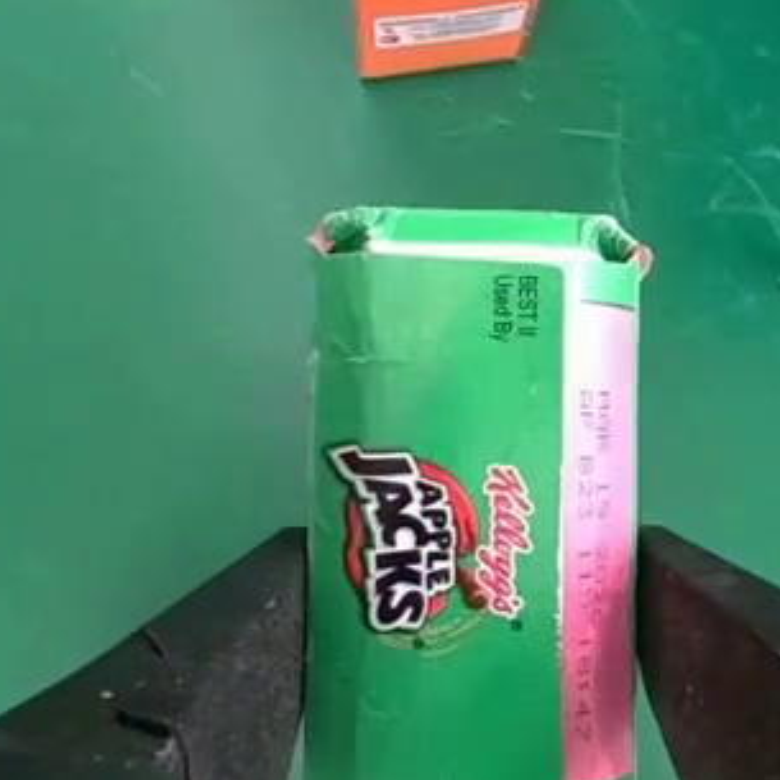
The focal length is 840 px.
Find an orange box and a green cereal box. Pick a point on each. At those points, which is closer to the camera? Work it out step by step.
Orange box: pixel (436, 21), depth ≈ 19.2 cm
Green cereal box: pixel (476, 303), depth ≈ 9.6 cm
Comparison: 9.6 < 19.2
Closer: green cereal box
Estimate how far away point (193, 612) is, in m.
0.079
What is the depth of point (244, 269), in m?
0.217
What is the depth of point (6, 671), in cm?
21.3
